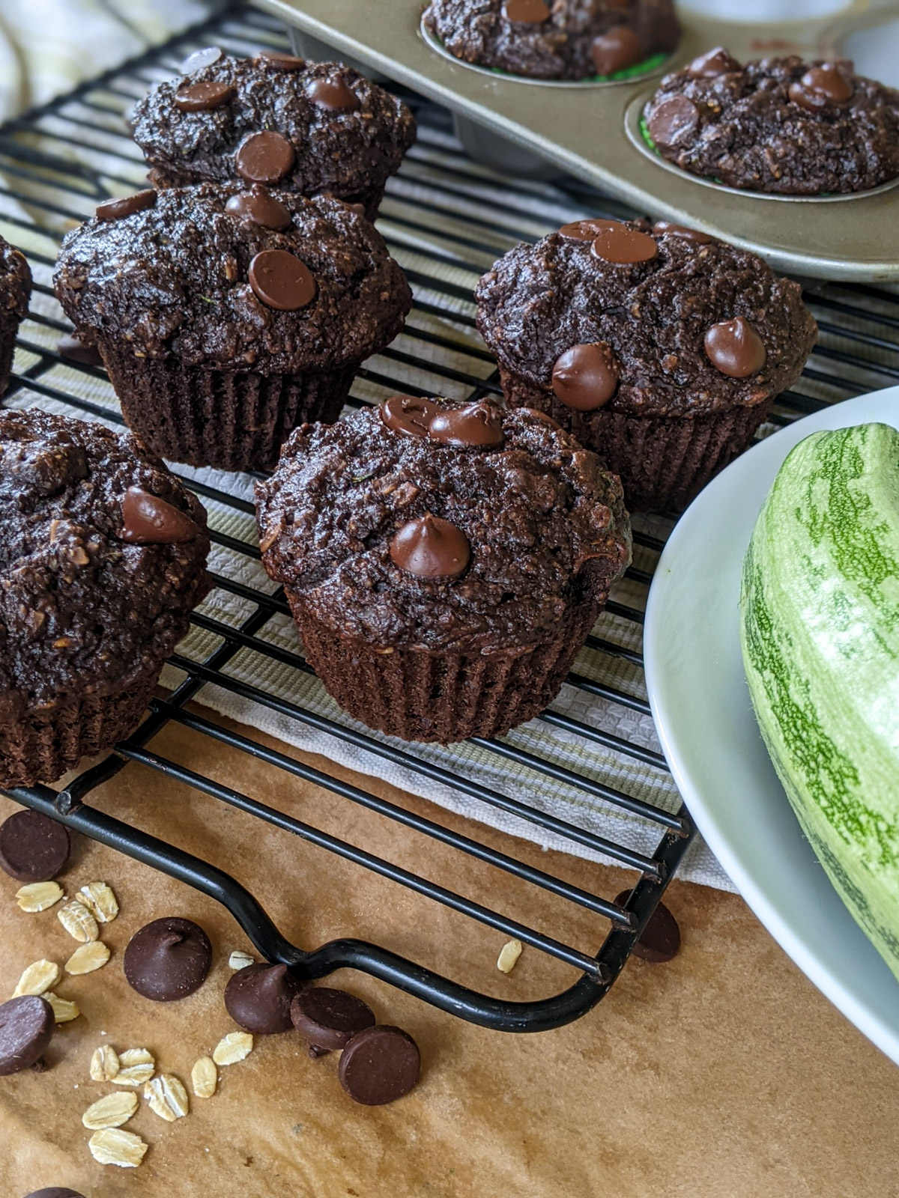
Input: How wide is the chocolate chip at (168,958), so I know how far to open the claw? Reply in plain English.
Output: Close to 0.7 inches.
Input: The chocolate muffin at (443,561) — how wide is it in reality? Reply in plain English.
Output: About 2.7 inches.
Input: Judging from the image, how far is the chocolate muffin at (443,561) from the chocolate chip at (168,958)? Reply in plain English.
Output: Straight line: 3.7 inches.
Input: Find the distance between the chocolate muffin at (443,561) and the camera. Reply in plain English.
Output: 12.2 inches, roughly.
